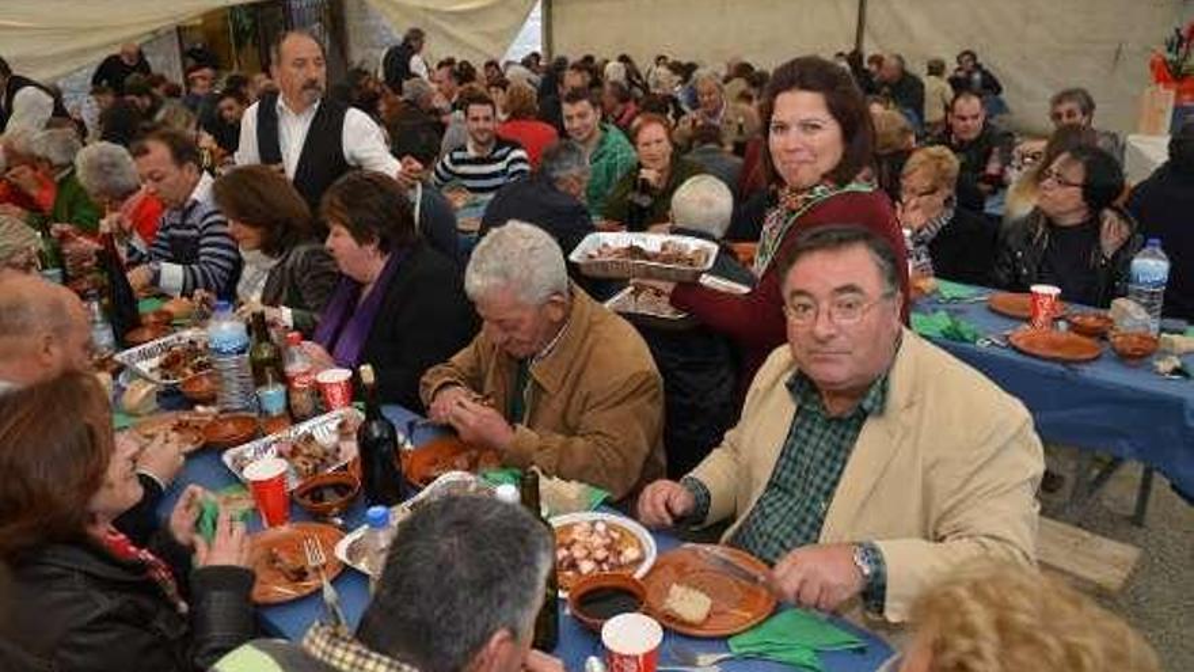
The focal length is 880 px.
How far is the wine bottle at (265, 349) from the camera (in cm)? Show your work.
Edges: (260, 312), (269, 383)
Physical span ≈ 24.9 cm
Span in the image = √((269 − 260)² + (383 − 312)²) = 72 px
Distance = focal length × physical span ÷ span in the image = 880 × 24.9 ÷ 72 = 304.3 cm
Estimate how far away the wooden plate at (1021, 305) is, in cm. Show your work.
Edges: (986, 304), (1066, 308)
Physical span ≈ 35.8 cm
Span in the image = √((1066 − 986)² + (308 − 304)²) = 80 px
Distance = focal length × physical span ÷ span in the image = 880 × 35.8 ÷ 80 = 393.8 cm
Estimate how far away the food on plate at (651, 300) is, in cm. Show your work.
Edges: (606, 305), (686, 313)
Physical span ≈ 31.5 cm
Span in the image = √((686 − 606)² + (313 − 305)²) = 80 px
Distance = focal length × physical span ÷ span in the image = 880 × 31.5 ÷ 80 = 346.5 cm
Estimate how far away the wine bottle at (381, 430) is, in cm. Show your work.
Edges: (370, 365), (383, 506)
Physical span ≈ 38.4 cm
Span in the image = √((383 − 370)² + (506 − 365)²) = 142 px
Distance = focal length × physical span ÷ span in the image = 880 × 38.4 ÷ 142 = 238.0 cm
